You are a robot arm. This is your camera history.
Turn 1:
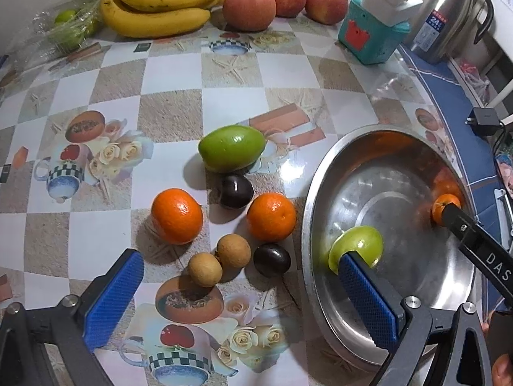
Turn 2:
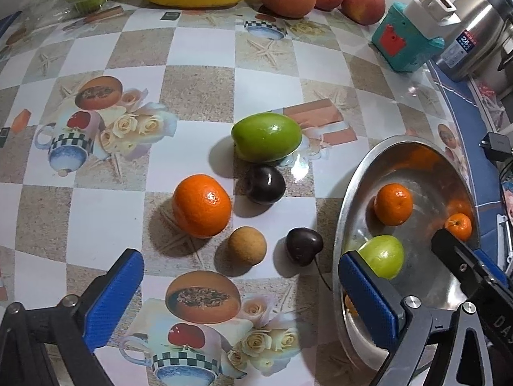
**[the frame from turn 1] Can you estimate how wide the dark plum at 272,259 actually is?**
I'd put it at 2.7 centimetres.

